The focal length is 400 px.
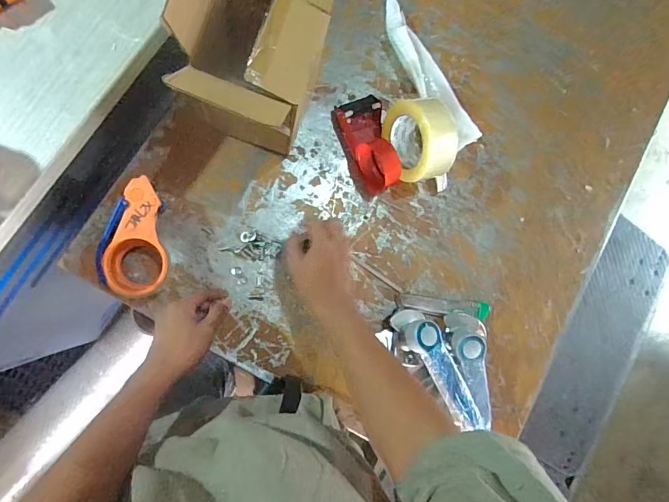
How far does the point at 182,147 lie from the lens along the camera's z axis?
0.607 meters

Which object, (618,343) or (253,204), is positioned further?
(618,343)

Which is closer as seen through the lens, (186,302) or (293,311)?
(186,302)

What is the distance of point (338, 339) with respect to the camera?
49.8cm

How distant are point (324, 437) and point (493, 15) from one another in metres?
0.753

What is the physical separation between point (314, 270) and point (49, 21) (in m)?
0.452

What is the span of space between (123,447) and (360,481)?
9.29 inches

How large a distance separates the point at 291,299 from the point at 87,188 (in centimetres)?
35.1

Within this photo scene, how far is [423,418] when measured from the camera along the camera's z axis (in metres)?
0.408

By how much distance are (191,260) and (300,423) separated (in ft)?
0.970

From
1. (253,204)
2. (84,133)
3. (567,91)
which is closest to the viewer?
(84,133)

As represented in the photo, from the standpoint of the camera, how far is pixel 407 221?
0.670 m

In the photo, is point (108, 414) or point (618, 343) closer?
point (108, 414)

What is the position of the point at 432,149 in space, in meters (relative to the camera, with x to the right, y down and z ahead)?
(0.147, -0.152, 0.601)

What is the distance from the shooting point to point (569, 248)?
0.722 meters

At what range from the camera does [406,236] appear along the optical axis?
669mm

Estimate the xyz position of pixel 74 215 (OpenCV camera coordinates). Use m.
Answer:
(-0.399, -0.055, 0.609)

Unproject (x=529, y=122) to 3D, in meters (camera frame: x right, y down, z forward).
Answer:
(0.352, -0.232, 0.727)

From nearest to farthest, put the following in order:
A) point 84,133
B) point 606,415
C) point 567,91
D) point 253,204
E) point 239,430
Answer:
point 239,430
point 84,133
point 253,204
point 567,91
point 606,415

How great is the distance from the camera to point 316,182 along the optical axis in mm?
639

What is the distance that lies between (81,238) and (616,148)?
920mm

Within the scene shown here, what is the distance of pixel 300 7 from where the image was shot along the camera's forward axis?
1.512 ft

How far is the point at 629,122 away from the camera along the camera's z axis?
75.3 cm
